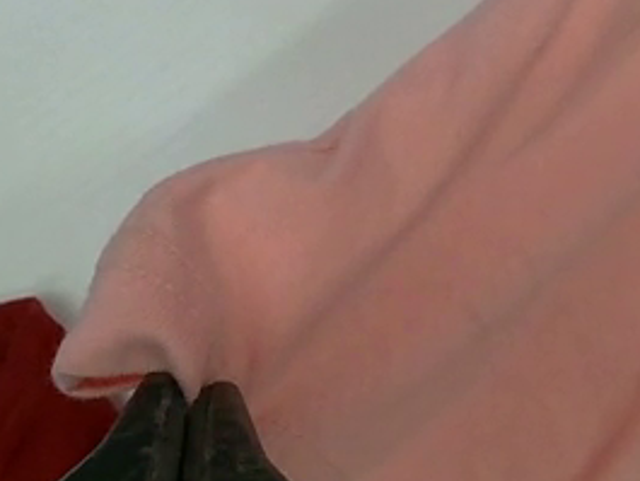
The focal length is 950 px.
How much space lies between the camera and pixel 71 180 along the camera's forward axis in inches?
10.59

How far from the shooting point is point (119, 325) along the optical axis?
145 mm

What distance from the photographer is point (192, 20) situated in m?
0.268

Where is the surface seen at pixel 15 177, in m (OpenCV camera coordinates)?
(-0.089, -0.018, 0.272)

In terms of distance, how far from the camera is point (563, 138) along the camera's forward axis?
0.227m

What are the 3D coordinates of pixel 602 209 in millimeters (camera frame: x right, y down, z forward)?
(66, -7, 231)

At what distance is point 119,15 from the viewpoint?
0.271m

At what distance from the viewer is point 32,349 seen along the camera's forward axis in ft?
0.809

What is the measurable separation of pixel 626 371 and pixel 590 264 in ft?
0.089

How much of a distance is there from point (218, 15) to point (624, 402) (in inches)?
5.83

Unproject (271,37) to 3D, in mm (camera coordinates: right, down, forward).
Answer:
(-14, -56, 264)

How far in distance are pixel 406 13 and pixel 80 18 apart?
93 millimetres

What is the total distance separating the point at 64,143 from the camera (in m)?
0.270

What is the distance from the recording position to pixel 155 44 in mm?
269

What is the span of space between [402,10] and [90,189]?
0.327 ft

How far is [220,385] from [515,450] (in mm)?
118

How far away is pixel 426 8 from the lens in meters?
0.259
